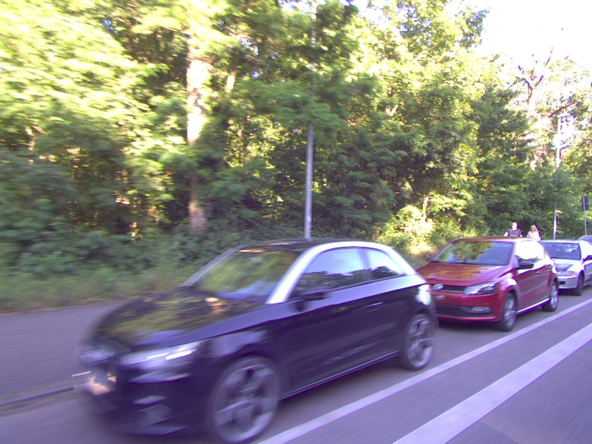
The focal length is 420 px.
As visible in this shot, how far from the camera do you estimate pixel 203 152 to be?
9.85m

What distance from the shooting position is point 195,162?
10.5 metres

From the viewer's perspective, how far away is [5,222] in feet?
25.7

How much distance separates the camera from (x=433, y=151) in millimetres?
16529

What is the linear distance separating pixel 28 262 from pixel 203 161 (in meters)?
4.55

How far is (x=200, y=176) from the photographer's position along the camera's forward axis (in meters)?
10.5

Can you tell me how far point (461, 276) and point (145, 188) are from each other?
6.52 m

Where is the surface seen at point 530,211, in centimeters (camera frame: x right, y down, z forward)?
(1419, -59, 2637)

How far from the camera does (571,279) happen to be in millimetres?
10407

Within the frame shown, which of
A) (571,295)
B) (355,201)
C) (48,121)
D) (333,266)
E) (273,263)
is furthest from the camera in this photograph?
(355,201)

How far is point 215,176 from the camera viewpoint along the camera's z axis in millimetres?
10757

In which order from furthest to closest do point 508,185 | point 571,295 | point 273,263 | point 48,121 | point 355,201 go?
point 508,185 → point 355,201 → point 571,295 → point 48,121 → point 273,263

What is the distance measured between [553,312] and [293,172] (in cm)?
909

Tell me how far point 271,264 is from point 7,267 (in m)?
6.34

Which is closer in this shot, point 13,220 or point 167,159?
point 13,220

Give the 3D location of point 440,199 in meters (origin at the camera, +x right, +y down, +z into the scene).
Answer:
(6.76, -1.01, 20.13)

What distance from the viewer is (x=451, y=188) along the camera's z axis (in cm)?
2393

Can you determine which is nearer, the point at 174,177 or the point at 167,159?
the point at 167,159

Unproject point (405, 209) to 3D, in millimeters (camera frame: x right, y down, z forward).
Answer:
(5069, -578, 19950)

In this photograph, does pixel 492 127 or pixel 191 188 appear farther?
pixel 492 127

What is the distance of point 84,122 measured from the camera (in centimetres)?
874

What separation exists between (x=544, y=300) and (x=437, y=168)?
1096 cm

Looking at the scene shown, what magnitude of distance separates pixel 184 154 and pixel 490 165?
2467 centimetres
